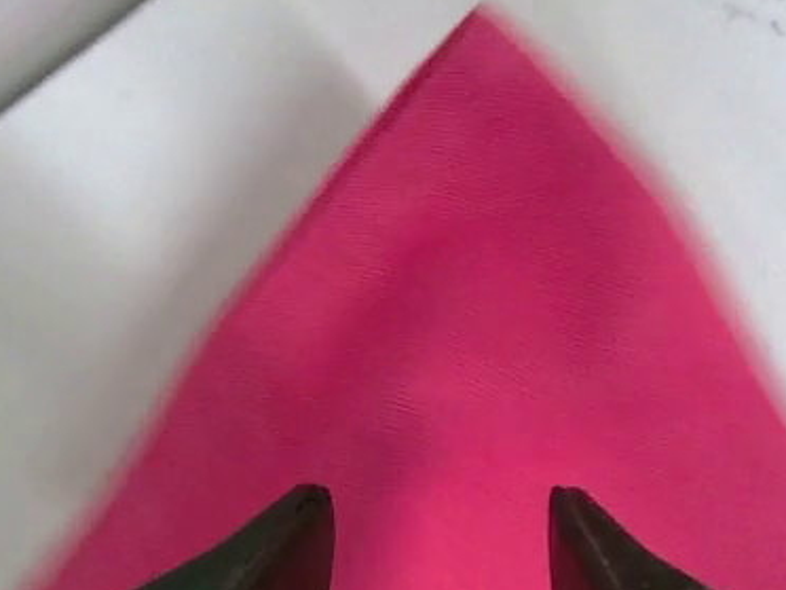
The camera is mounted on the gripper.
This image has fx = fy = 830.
* **camera-to-cloth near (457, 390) distance (centimetres):** 25.5
* **sideways move to the cloth (centimetres; use signs: + is right):** 0.2
